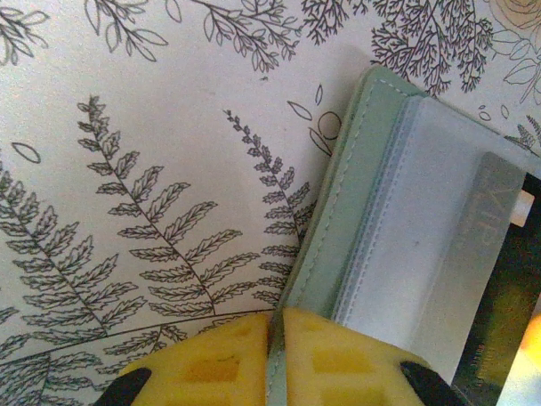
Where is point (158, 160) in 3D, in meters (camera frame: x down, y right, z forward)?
(-0.009, -0.024, 0.075)

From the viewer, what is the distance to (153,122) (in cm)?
7.3

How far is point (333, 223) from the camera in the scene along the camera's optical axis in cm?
9.1

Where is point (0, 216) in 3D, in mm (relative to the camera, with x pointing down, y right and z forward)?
(3, -52, 65)

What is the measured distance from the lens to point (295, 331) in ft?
0.252

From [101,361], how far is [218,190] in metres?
0.047

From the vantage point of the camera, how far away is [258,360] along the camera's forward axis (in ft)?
0.218

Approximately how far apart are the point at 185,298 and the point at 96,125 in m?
0.044

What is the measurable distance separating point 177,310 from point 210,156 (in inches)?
1.49

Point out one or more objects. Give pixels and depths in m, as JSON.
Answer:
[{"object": "sage-green card holder", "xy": [336, 217], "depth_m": 0.091}]

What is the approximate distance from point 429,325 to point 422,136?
58 millimetres

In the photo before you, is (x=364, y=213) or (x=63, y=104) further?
(x=364, y=213)

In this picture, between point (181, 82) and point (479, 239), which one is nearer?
point (181, 82)

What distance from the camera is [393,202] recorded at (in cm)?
9.3

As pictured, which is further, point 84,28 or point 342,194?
point 342,194

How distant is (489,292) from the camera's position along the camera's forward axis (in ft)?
0.377

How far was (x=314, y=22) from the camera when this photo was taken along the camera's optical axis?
8.4 cm

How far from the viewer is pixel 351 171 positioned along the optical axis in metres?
0.090
